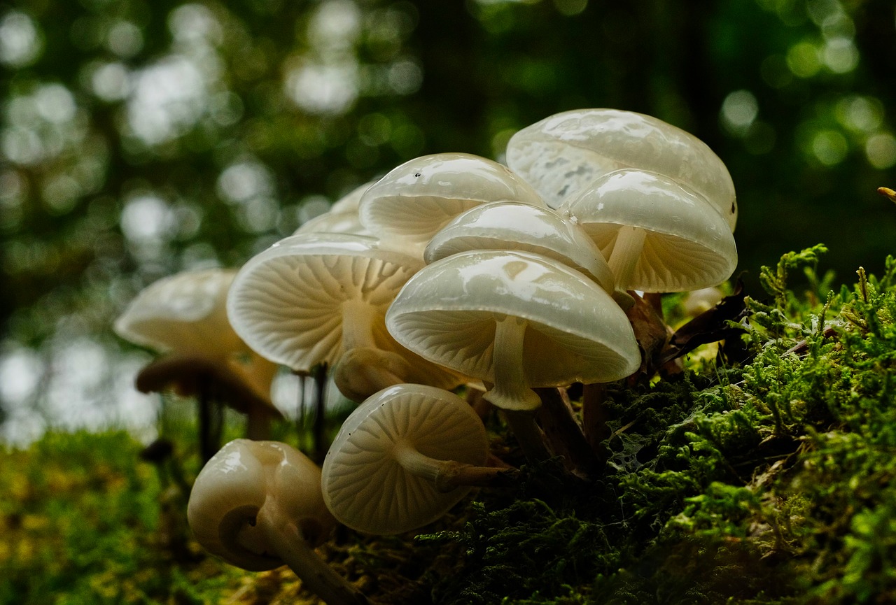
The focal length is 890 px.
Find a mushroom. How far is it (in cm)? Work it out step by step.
Location: (514, 327)
Opposite edges: (395, 299), (639, 360)
Size in pixels = √((639 - 395)² + (360 - 299)²) = 252 px
True size ≈ 5.0 cm
Distance from the camera = focal length · true size / size in pixels = 890 · 5.0 / 252 = 17.7 cm
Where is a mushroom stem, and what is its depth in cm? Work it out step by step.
Location: (445, 469)
Opposite edges: (395, 458), (514, 473)
Size in pixels = √((514 - 395)² + (473 - 458)²) = 120 px
True size ≈ 2.5 cm
Distance from the camera = focal length · true size / size in pixels = 890 · 2.5 / 120 = 18.5 cm
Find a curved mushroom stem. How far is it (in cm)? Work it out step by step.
Location: (516, 387)
Opposite edges: (500, 319), (530, 460)
Size in pixels = √((530 - 500)² + (460 - 319)²) = 144 px
True size ≈ 2.9 cm
Distance from the camera = focal length · true size / size in pixels = 890 · 2.9 / 144 = 17.9 cm
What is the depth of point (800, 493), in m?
0.16
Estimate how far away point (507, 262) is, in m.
0.16
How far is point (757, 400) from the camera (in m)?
0.18
